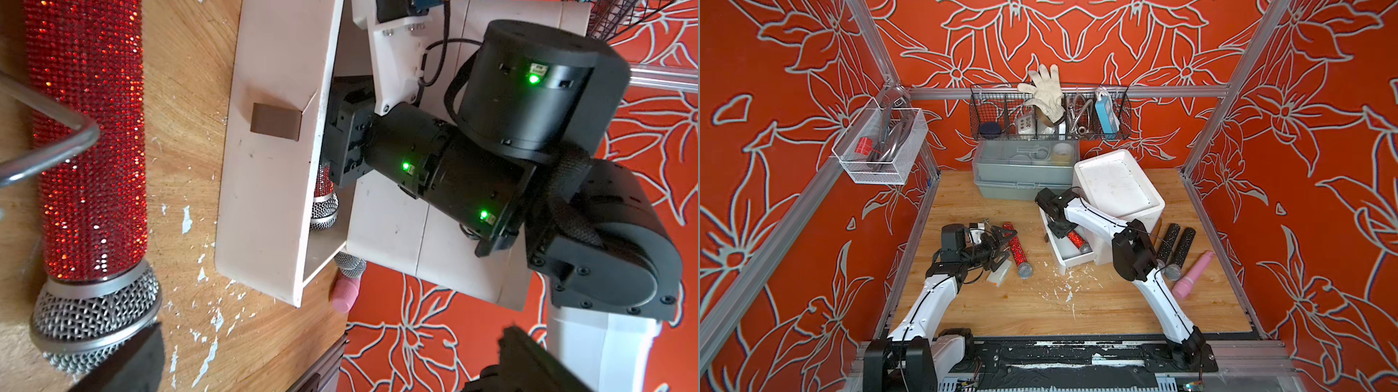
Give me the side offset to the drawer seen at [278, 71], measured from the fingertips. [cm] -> Left by 3.3 centimetres
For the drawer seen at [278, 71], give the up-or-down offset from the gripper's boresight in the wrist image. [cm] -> Up by 2.9 centimetres
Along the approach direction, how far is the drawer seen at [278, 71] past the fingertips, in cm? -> Roughly 17.9 centimetres
